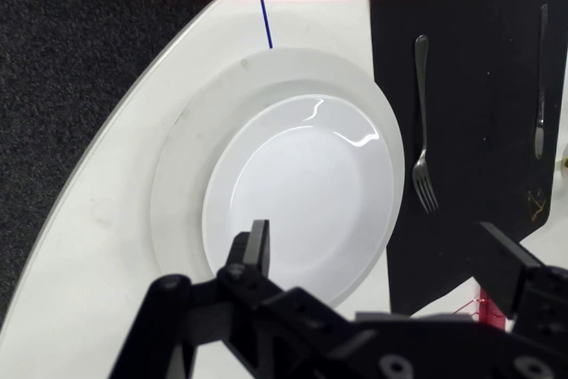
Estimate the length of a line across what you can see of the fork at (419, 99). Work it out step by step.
Physical size ≈ 18.8 cm
Edge pixels: (416, 38), (426, 211)
Size in pixels = √((426 − 416)² + (211 − 38)²) = 173 px
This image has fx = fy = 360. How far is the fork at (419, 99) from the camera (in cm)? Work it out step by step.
Distance = focal length × physical size / size in pixels = 360 × 18.8 / 173 = 39.1 cm
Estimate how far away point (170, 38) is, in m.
0.896
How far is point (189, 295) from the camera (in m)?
0.107
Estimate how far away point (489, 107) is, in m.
0.443
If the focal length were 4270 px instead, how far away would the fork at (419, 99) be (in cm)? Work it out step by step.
Distance = focal length × physical size / size in pixels = 4270 × 18.8 / 173 = 464.0 cm
